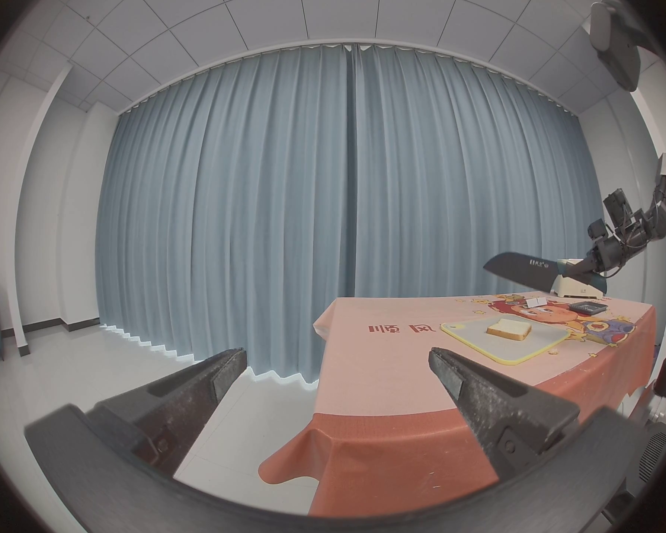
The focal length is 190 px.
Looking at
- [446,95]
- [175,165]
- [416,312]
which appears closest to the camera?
[416,312]

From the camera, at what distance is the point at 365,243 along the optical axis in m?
1.168

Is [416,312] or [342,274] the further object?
[342,274]

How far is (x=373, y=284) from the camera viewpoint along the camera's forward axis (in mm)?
1200

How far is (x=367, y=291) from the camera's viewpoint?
3.917 feet

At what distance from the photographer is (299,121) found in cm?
118.3

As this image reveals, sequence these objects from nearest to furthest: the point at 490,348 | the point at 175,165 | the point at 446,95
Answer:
the point at 490,348, the point at 446,95, the point at 175,165

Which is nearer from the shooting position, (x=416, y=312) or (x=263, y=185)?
(x=416, y=312)

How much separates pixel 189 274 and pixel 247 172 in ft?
2.903

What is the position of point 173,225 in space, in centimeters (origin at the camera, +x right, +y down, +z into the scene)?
(-129.1, -32.0, 126.6)

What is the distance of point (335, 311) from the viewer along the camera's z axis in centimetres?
53.2

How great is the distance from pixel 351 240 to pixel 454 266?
710mm

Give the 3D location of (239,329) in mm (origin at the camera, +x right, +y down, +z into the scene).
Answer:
(-675, 463, 1281)

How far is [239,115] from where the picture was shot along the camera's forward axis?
3.955 ft

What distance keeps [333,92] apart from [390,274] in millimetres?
1415

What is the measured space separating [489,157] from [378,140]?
2.851 ft

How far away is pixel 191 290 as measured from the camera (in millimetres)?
1271

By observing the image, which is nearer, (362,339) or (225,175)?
(362,339)

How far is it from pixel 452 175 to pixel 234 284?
1.697m

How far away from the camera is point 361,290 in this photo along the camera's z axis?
3.837 ft

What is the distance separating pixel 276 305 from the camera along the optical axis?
124.3 cm

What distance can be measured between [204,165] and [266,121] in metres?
0.600

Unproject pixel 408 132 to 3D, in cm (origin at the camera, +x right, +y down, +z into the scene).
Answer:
(53.9, -93.9, 113.7)
